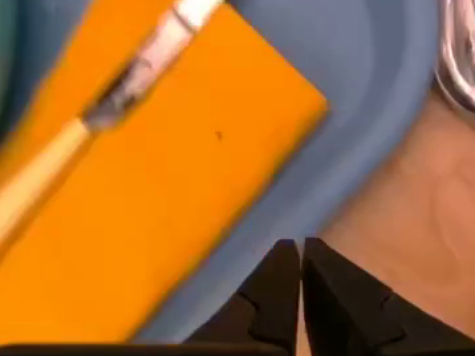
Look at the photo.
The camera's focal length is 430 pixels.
As the picture shows it, must the yellow-orange cloth napkin seen at (170,173) be moved right or left so that it lines up with the unmoving gripper?
A. right
B. left
Answer: A
Would the fingertips move past the yellow-orange cloth napkin seen at (170,173) with the gripper advancing 200 millimeters?
A. No
B. Yes
Answer: B
